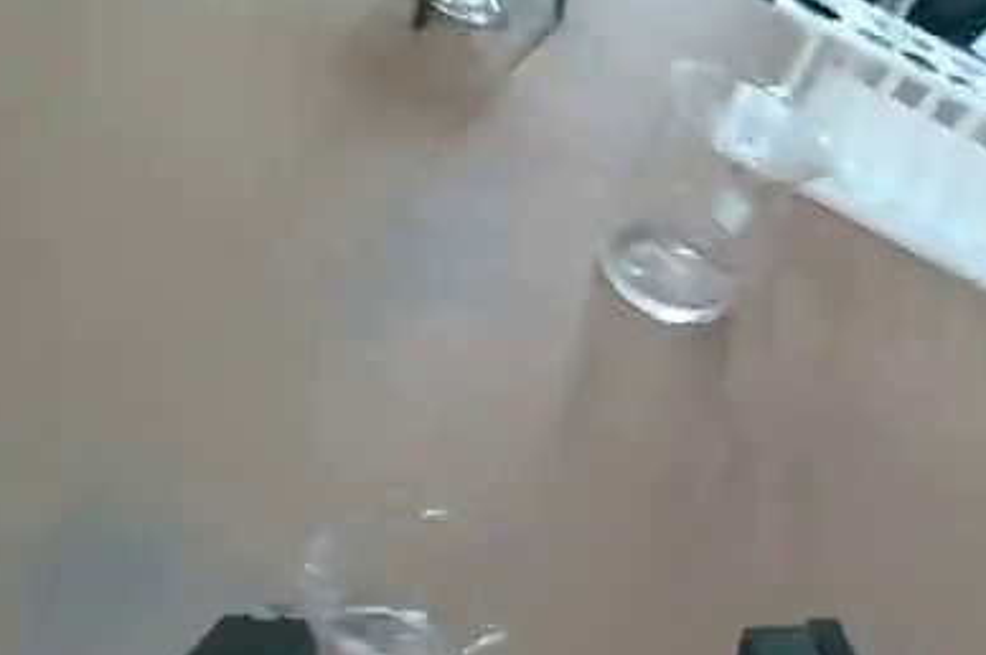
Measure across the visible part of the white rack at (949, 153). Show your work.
Physical span ≈ 11.7 cm
Opposite edges: (880, 233), (975, 56)
Apparent span = √((975 − 880)² + (233 − 56)²) = 201 px
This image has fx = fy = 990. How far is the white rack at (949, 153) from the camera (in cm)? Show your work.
Distance from the camera = focal length × physical span ÷ apparent span = 990 × 11.7 ÷ 201 = 57.6 cm
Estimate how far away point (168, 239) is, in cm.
38.3
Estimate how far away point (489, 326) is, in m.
0.412
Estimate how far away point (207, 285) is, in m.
0.373
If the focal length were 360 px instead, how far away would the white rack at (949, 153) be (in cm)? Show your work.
Distance from the camera = focal length × physical span ÷ apparent span = 360 × 11.7 ÷ 201 = 21.0 cm
